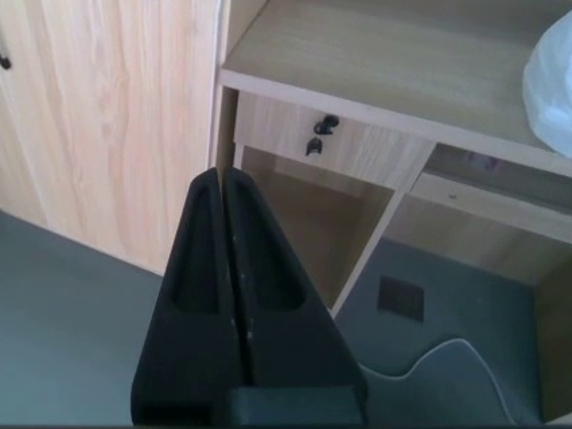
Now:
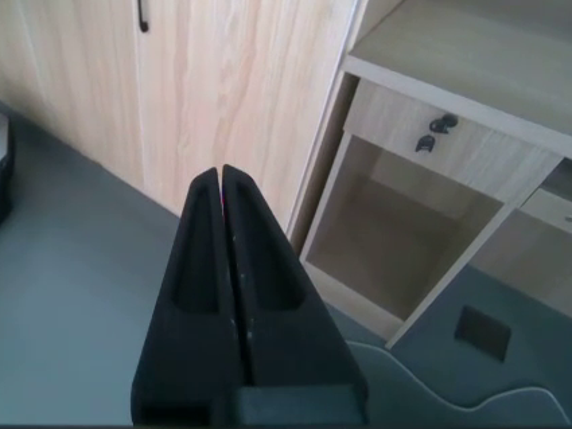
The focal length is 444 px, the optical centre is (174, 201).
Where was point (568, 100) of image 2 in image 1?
[431, 85]
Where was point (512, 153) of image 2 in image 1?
[393, 144]
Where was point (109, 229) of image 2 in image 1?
[19, 278]
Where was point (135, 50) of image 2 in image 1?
[2, 89]
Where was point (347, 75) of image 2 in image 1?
[226, 89]
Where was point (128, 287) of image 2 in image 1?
[51, 338]
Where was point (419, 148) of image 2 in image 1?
[309, 151]
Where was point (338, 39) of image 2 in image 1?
[208, 55]
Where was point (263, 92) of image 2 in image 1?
[146, 115]
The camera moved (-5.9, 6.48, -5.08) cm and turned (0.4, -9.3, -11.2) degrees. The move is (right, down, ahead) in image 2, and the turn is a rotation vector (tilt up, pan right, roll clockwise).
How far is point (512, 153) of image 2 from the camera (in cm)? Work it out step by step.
Same point in image 1: (393, 144)
Lens distortion: small
Without the rotation = (393, 144) rotated by (-0.4, 9.3, 11.2) degrees = (498, 197)
Shift in y = 197 - 153 = 44 px
Pixels from centre = 197 - 201 = -4 px
Depth = (focal length · move down - pixels from centre · move ahead) / shift = (444 · 6.48 - (-4) · (-5.08)) / 44 = (2877.12 - 20.32) / 44 = 2856.8 / 44 = 64.9 cm
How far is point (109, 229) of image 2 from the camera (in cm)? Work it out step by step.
Same point in image 1: (19, 278)
Lens distortion: small
Without the rotation = (19, 278) rotated by (-0.4, 9.3, 11.2) degrees = (84, 254)
Shift in x = 84 - 109 = -25 px
Pixels from centre = 84 - 174 = -90 px
Depth = (focal length · move right - pixels from centre · move ahead) / shift = (444 · (-5.9) - (-90) · (-5.08)) / (-25) = (-2619.6 - 457.2) / (-25) = -3076.8 / (-25) = 123.1 cm
